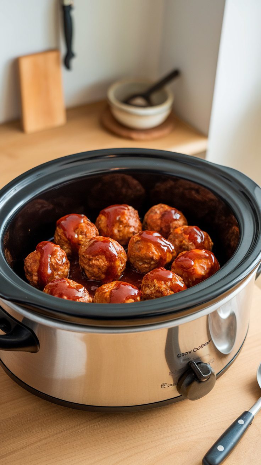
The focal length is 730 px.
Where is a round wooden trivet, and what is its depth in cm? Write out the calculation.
Position in the image: (135, 132)
Opposite edges: (101, 123), (170, 131)
Size in the image = √((170 - 101)² + (131 - 123)²) = 69 px
Physical size ≈ 15.1 cm
Distance from the camera = focal length · physical size / size in the image = 730 · 15.1 / 69 = 159.8 cm
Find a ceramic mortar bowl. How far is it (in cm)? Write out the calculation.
Position in the image: (138, 112)
Opposite edges: (107, 95), (170, 112)
Size in the image = √((170 - 107)² + (112 - 95)²) = 65 px
Physical size ≈ 14.0 cm
Distance from the camera = focal length · physical size / size in the image = 730 · 14.0 / 65 = 157.2 cm
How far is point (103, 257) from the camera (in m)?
1.095
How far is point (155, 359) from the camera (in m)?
1.004
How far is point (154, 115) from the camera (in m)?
1.556
